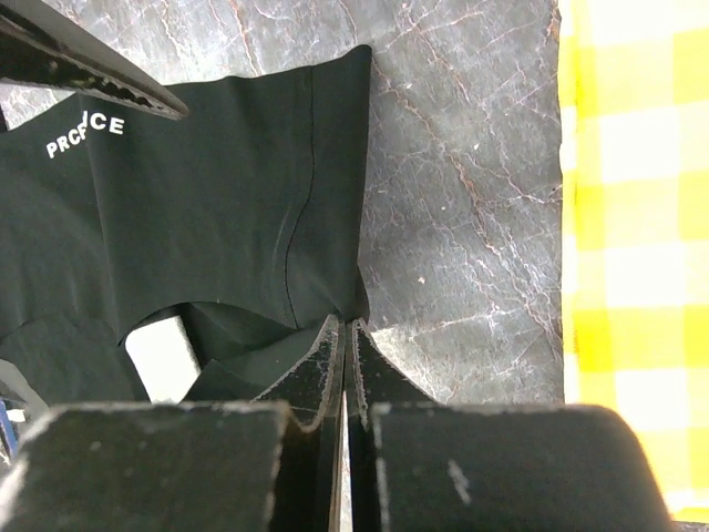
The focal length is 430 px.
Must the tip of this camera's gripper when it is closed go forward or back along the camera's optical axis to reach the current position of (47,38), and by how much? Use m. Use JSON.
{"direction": "back", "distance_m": 0.059}

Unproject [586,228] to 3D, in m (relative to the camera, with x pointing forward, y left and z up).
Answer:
(0.170, -0.092, 0.015)

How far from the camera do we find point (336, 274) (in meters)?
0.184

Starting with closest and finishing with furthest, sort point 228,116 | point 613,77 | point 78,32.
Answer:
point 78,32
point 613,77
point 228,116

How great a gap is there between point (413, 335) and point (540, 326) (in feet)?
0.183

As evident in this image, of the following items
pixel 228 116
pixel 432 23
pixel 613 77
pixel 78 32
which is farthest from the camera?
pixel 228 116

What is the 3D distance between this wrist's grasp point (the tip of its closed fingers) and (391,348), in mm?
62

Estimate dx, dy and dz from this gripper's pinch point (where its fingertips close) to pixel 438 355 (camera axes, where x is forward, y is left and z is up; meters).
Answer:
(0.053, -0.042, -0.020)

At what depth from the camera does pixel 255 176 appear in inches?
8.03

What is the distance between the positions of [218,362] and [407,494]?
0.203 meters

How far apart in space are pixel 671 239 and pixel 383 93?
13.0 centimetres

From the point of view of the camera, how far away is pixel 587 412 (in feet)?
0.114

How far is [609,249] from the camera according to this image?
0.555 feet

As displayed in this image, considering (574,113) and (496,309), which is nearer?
(574,113)

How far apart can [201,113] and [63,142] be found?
0.297 feet

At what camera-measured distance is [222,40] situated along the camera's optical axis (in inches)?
8.13

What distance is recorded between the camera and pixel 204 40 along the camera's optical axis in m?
0.209

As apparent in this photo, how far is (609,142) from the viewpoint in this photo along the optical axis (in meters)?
0.163

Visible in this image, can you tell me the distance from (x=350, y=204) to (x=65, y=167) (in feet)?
0.552

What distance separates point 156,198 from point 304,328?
10.3 cm

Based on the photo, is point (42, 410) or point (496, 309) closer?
point (496, 309)

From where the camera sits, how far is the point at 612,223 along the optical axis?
0.167 metres

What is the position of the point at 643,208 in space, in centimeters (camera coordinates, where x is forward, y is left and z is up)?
(16.4, -11.1, 2.2)

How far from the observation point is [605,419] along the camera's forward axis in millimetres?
34

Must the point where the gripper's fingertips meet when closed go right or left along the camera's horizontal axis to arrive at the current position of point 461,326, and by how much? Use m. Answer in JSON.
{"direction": "right", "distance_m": 0.052}

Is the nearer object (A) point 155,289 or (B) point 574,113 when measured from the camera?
(B) point 574,113

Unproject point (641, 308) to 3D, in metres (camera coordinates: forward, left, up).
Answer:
(0.170, -0.115, -0.016)
